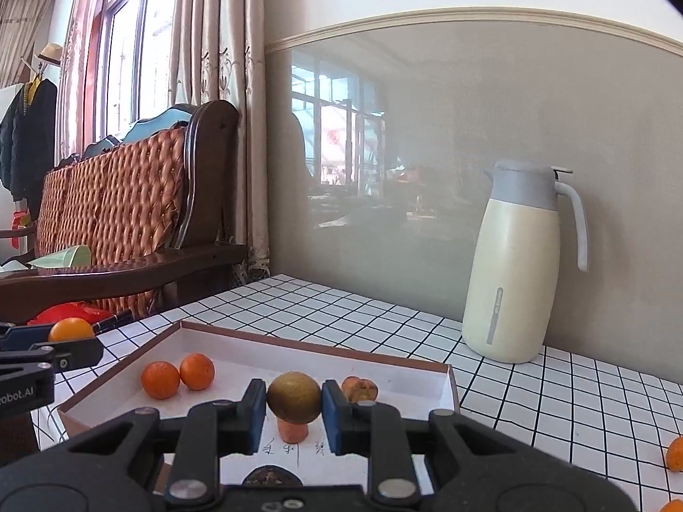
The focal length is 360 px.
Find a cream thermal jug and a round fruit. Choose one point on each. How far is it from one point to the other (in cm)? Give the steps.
Cream thermal jug: pixel (515, 270), depth: about 39.1 cm
Round fruit: pixel (198, 371), depth: about 36.6 cm
Difference across the image: about 40.3 cm
Depth difference = 39.1 - 36.6 = 2.5 cm
Straight-line distance = sqrt(difference across the image^2 + depth difference^2) = sqrt(40.3^2 + 2.5^2) = 40.4 cm
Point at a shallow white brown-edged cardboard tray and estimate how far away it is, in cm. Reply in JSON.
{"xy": [414, 385], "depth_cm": 36.5}
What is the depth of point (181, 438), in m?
0.074
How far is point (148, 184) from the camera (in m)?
0.785
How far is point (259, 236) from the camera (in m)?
0.817
